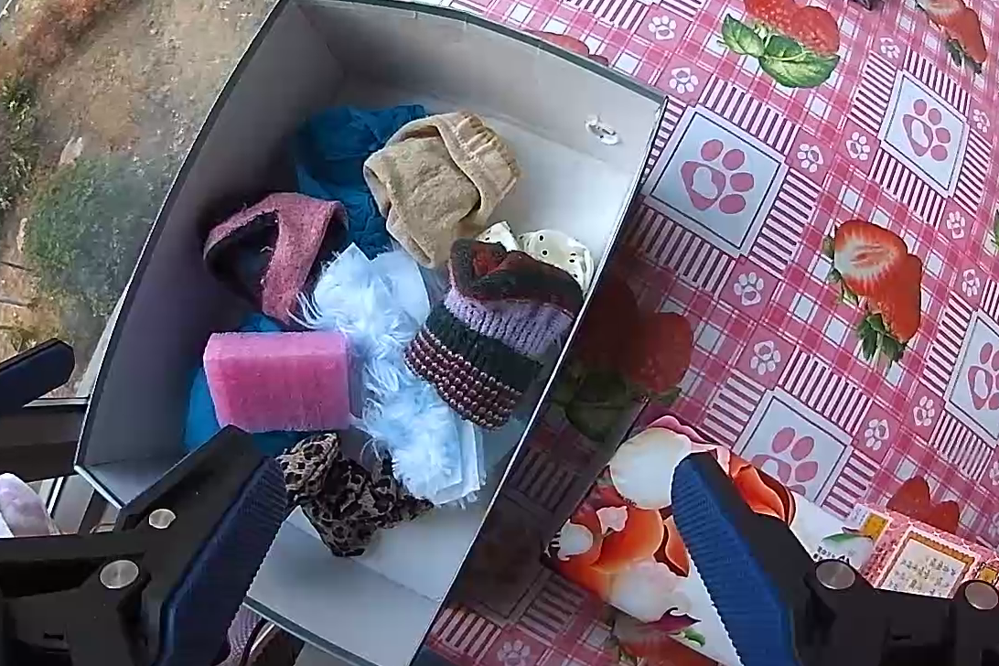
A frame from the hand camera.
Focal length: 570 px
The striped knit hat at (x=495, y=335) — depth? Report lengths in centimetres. 22.7cm
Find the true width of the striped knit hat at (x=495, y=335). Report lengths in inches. 2.0in
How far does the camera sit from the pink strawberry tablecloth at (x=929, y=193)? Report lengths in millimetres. 270mm
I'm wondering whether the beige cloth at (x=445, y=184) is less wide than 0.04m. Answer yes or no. no
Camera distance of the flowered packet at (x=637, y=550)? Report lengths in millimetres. 225mm
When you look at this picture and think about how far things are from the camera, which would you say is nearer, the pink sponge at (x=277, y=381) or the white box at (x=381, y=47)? the pink sponge
